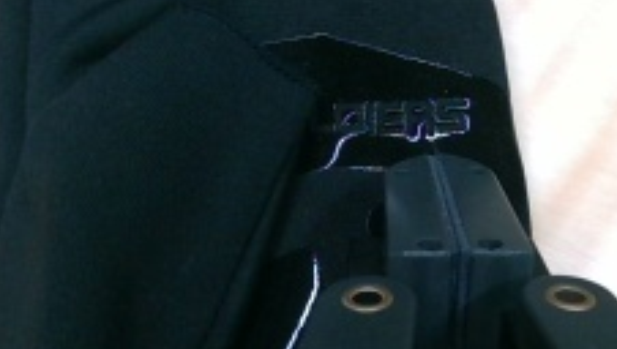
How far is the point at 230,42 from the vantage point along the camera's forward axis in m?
0.118

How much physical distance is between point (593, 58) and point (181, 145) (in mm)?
88

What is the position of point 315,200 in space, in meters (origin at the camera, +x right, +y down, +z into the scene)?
(0.002, 0.005, 0.106)

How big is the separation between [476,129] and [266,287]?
4.7 centimetres

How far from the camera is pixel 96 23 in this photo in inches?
4.70

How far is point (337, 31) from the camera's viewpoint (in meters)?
0.117

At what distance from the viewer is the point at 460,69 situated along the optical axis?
0.363 feet

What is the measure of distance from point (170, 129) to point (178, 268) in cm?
2.5

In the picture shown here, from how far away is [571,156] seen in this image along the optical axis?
116 millimetres

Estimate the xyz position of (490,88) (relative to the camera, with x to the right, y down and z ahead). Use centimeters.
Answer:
(3.5, -1.7, 11.2)

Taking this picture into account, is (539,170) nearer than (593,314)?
No

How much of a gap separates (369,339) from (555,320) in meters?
0.023

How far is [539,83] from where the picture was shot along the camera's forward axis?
0.123 meters

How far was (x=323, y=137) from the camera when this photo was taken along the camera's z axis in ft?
0.364

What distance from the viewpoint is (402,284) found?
0.259 ft

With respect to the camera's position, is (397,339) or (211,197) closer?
(397,339)

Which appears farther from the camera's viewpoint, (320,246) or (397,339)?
(320,246)

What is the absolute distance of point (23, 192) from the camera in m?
0.107

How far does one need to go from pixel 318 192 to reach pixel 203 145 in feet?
0.071

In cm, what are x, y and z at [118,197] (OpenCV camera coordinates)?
(-3.1, 0.4, 10.5)

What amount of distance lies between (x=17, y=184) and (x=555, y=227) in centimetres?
10.0
